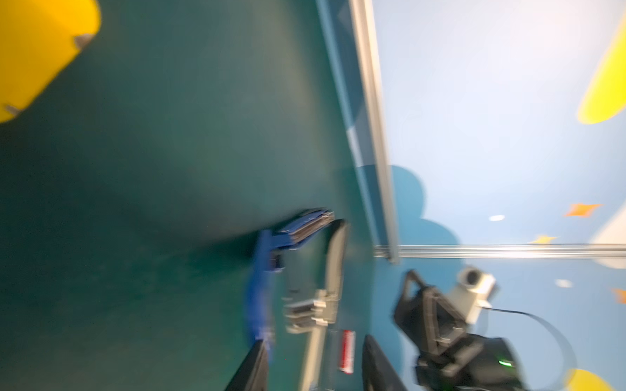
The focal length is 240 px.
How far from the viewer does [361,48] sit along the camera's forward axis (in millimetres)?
468

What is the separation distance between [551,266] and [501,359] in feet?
2.362

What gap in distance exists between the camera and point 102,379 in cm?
11.3

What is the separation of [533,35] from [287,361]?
26.16 inches

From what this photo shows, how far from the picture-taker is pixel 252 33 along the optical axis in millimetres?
259

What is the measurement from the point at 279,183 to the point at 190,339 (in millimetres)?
172

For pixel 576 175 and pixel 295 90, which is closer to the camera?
pixel 295 90

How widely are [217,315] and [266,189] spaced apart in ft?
0.409

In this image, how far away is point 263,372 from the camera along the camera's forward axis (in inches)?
3.07

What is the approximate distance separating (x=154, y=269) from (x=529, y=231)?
3.285ft

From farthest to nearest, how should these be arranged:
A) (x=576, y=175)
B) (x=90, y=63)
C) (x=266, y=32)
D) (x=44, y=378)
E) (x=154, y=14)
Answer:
(x=576, y=175) > (x=266, y=32) > (x=154, y=14) > (x=90, y=63) > (x=44, y=378)

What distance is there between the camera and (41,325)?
0.097 metres

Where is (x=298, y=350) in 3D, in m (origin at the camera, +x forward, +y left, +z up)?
(0.303, 0.019, -0.194)

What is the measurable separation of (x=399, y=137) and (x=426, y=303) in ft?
1.490

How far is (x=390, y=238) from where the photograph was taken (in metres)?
0.840

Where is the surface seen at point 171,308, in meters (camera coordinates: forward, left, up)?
(0.150, 0.092, -0.069)

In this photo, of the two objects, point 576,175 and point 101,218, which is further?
point 576,175

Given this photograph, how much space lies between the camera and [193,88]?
0.598 ft

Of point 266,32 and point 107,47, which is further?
point 266,32

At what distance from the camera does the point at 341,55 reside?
520mm

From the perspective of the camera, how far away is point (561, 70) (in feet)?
1.567

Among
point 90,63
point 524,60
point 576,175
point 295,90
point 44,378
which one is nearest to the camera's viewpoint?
point 44,378

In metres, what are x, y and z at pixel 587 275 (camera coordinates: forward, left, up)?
(0.725, -0.873, -0.235)
